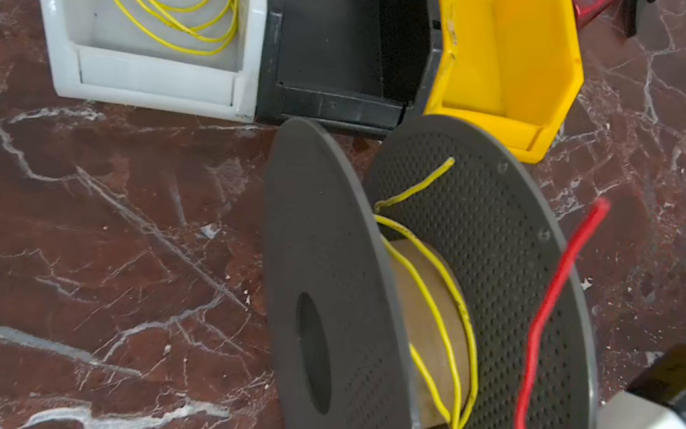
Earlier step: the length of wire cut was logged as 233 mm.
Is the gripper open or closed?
Can't tell from this view
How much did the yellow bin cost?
Can't tell from a photo
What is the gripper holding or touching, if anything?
The gripper's jaws can't be seen clearly enough to tell whether it is holding or touching anything.
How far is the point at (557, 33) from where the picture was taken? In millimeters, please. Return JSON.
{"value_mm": 382}
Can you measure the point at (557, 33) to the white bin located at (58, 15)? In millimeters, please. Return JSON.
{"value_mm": 354}
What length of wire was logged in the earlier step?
233 mm
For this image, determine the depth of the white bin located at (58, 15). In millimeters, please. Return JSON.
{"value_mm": 262}
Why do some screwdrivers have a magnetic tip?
A magnetic tip holds steel screws in place so they are easier to position and less likely to drop.
